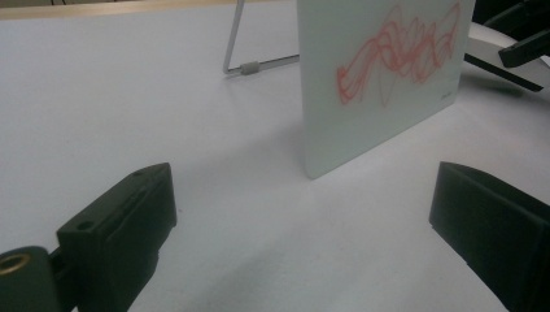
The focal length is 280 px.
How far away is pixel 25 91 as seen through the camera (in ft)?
0.75

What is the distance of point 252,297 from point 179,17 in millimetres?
359

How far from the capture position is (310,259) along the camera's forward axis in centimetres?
15.7

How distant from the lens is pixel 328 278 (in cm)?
15.1

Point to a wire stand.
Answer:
(251,68)

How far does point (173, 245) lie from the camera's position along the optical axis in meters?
0.15

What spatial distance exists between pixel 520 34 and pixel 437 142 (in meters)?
0.22

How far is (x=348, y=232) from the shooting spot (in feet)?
0.57

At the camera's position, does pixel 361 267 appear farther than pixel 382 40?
No

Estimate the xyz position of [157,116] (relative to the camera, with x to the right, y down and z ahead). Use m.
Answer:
(-0.095, -0.032, 0.228)

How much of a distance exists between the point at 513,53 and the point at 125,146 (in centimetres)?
36.6

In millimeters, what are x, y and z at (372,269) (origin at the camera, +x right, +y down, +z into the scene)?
(55, 64, 157)

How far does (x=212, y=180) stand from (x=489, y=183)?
6.00 inches

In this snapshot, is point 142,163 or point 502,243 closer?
point 502,243

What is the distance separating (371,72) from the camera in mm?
199

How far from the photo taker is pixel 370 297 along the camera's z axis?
0.480ft

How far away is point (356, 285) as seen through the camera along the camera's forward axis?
150 millimetres

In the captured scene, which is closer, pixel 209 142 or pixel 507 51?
pixel 209 142
